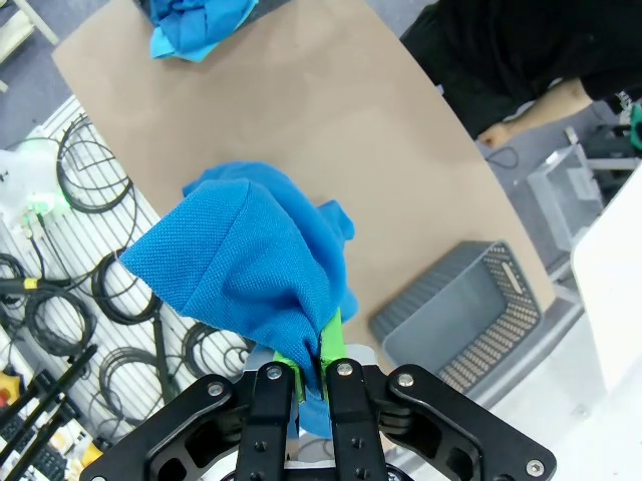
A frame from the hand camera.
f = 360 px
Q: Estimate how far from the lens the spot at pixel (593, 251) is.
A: 80.3 cm
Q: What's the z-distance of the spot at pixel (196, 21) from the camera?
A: 45.6 cm
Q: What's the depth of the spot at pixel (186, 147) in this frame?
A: 62.8 cm
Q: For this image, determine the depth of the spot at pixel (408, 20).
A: 150.0 cm
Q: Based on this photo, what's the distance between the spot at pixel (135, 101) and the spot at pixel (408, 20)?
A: 146.4 cm
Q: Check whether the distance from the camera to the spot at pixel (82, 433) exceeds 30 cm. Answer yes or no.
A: Yes
